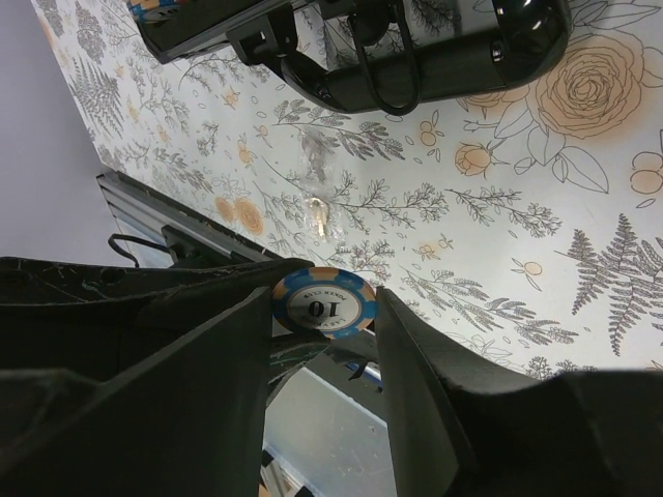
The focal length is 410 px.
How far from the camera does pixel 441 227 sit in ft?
0.78

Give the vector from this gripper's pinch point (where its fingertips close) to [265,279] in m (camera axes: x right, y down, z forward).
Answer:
(-0.023, -0.006, 0.013)

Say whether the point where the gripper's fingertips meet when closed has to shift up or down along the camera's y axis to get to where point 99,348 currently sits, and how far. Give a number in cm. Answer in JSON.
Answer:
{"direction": "down", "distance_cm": 1.9}

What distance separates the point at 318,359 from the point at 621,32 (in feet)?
1.19

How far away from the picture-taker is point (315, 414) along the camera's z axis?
1.709 feet

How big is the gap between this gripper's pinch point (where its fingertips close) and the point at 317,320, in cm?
0.9

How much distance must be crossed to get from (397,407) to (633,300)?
0.15 m

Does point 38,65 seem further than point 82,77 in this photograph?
Yes

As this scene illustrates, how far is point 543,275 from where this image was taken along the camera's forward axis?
209 mm

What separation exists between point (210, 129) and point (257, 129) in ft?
0.22

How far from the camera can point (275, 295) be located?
0.15 m

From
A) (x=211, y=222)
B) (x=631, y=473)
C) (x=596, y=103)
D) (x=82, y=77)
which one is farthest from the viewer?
(x=82, y=77)

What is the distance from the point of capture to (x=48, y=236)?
63.4 cm

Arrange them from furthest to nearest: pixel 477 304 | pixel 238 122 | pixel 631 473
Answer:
pixel 238 122 > pixel 477 304 > pixel 631 473

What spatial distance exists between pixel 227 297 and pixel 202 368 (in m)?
0.09

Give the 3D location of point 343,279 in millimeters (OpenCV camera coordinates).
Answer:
(5, 10, 141)

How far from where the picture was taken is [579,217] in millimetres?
183

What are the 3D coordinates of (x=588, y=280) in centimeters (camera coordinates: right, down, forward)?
(12.5, 1.5, 19.4)

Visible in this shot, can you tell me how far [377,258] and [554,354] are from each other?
12.4 centimetres

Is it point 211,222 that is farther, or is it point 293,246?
point 211,222

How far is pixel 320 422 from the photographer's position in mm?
524

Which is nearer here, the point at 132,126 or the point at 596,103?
the point at 596,103

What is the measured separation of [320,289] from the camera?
0.472 feet

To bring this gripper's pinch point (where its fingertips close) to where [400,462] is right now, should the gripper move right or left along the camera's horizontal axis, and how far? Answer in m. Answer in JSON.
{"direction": "right", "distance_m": 0.018}

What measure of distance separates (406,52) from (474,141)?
0.185 feet

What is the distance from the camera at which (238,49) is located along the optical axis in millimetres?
206

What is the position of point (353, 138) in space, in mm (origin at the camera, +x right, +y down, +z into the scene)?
(15, -69, 249)
